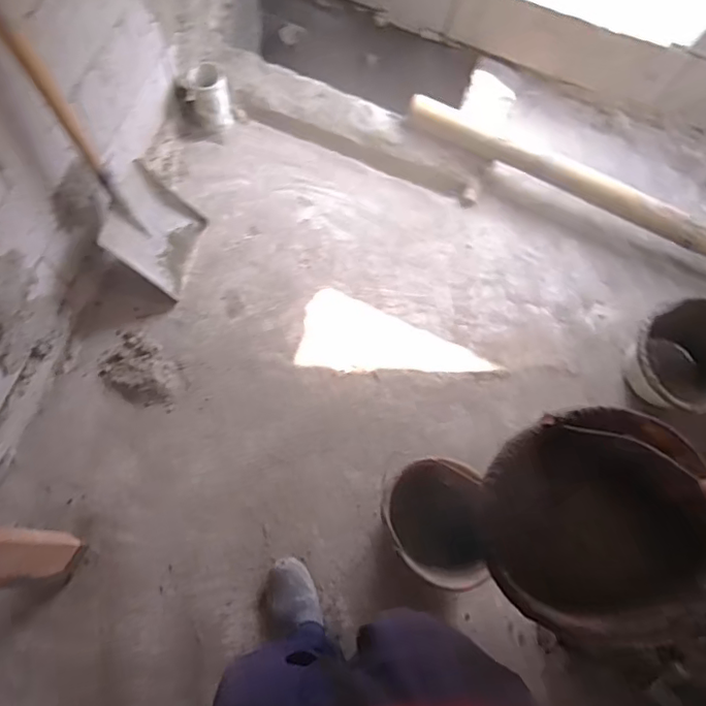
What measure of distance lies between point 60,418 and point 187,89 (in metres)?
0.882

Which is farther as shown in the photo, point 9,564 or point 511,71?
point 511,71

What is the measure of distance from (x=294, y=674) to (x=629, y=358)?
111.6 cm

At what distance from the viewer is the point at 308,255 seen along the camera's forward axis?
1.483m

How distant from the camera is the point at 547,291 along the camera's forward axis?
1515mm

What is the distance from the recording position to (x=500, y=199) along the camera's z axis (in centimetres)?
157.9

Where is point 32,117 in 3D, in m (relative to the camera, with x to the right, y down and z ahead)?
(-0.552, -0.406, 0.913)

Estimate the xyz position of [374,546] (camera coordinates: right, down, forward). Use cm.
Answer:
(3.4, 40.6, 129.7)

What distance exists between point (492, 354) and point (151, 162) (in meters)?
0.974

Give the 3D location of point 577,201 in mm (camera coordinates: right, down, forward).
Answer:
(538, -378, 1503)

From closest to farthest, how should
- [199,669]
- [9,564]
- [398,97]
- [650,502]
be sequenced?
1. [650,502]
2. [9,564]
3. [199,669]
4. [398,97]

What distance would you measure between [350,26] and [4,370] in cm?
138.0

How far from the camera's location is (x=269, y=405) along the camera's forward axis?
4.482ft

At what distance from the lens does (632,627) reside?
1.978 feet

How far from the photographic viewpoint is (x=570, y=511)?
2.327 feet

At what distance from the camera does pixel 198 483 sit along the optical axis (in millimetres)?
1293

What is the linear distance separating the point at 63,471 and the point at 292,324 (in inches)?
24.50

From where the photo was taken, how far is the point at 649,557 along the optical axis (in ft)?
2.356

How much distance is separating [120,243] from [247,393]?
45.2 cm

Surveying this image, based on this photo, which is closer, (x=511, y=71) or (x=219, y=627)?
(x=219, y=627)

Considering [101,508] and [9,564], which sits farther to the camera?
[101,508]

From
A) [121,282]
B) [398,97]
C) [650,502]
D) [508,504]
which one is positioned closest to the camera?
[508,504]

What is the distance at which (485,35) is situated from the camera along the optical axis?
157.1cm
